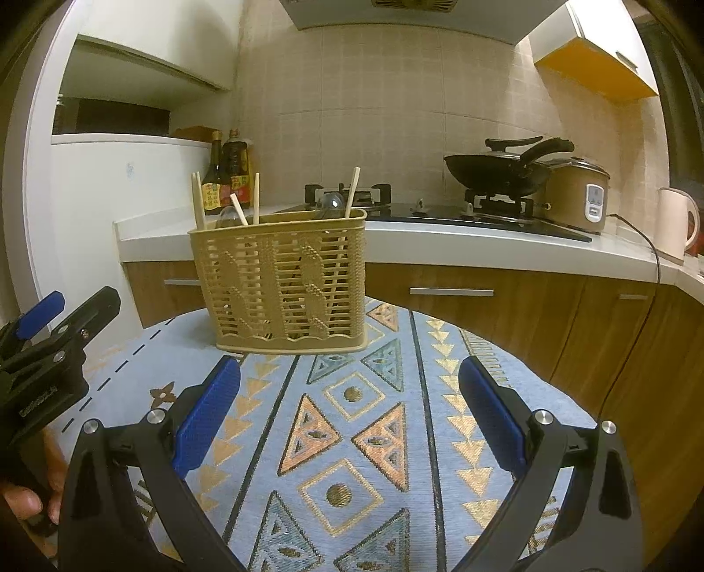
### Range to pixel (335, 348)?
Approximately 0.290 meters

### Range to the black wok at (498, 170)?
Approximately 0.524 meters

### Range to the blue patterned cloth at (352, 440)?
Approximately 0.183 meters

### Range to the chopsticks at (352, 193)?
Approximately 0.272 meters

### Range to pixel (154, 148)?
Approximately 0.499 meters

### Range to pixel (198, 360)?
Approximately 0.273 meters

